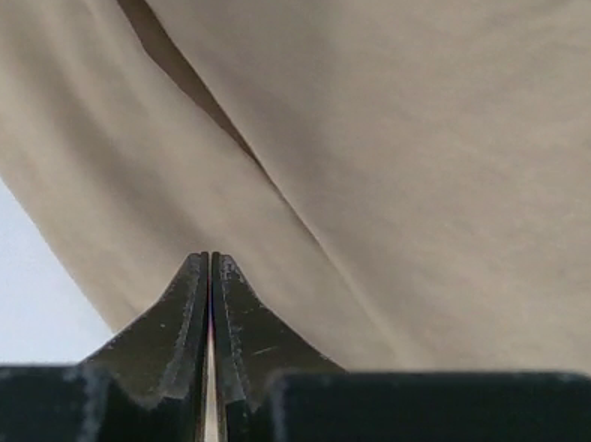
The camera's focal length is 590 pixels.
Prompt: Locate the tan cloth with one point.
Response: x=387, y=59

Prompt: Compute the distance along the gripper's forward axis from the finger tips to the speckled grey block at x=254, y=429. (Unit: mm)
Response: No speckled grey block in this image

